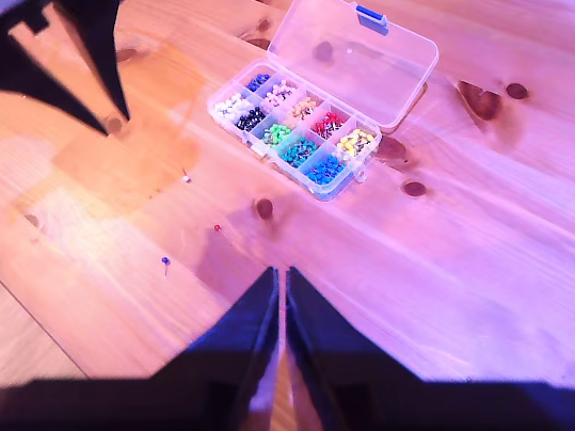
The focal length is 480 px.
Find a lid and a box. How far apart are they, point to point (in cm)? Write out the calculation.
Lid: pixel (344, 47), depth ≈ 40.3 cm
Box: pixel (360, 66), depth ≈ 38.8 cm
Offset in the image plane ≈ 2.2 cm
Depth offset = 40.3 − 38.8 = 1.5 cm
Total distance = √(offset in the image plane² + depth offset²) = √(2.2² + 1.5²) = 2.7 cm
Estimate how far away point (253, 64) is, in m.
0.411
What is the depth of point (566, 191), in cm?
30.2
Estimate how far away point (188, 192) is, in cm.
35.4
